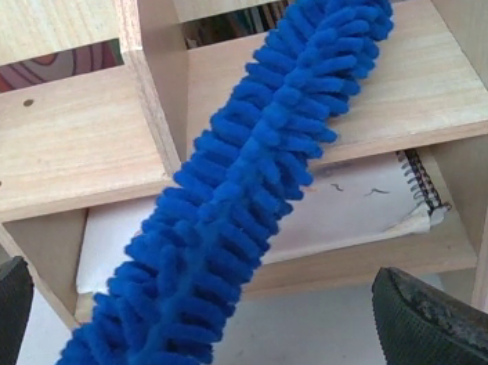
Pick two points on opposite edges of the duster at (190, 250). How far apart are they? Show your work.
Actual span ≈ 5.6 cm
Opposite edges: (143, 221), (244, 285)
Span in the image = sqrt((244 - 143)^2 + (285 - 221)^2) = 120 px
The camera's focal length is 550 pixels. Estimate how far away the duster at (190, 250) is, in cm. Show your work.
Distance = focal length * actual span / span in the image = 550 * 5.6 / 120 = 25.7 cm
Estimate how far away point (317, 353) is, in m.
0.502
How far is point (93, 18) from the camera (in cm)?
40.1
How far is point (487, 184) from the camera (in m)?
0.342
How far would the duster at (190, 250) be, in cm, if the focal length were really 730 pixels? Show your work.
Distance = focal length * actual span / span in the image = 730 * 5.6 / 120 = 34.1 cm
